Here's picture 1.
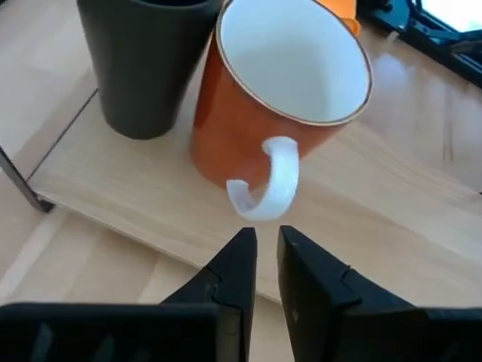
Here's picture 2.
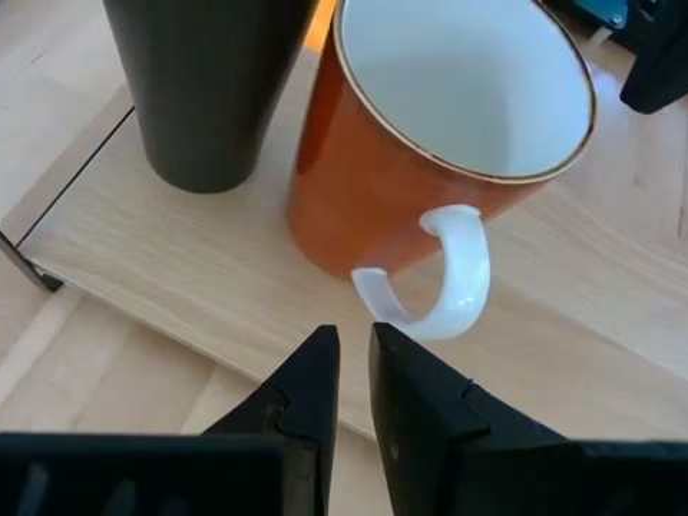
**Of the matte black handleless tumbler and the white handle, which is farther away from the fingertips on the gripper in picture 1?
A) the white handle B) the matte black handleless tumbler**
B

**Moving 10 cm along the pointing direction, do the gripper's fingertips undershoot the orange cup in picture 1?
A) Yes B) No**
B

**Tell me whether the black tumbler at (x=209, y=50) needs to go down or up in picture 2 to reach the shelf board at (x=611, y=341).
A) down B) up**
A

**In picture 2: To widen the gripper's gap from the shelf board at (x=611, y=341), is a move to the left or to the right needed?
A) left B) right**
A

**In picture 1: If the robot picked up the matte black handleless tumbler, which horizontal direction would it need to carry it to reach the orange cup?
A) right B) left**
A

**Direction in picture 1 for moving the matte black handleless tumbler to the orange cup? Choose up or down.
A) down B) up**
A

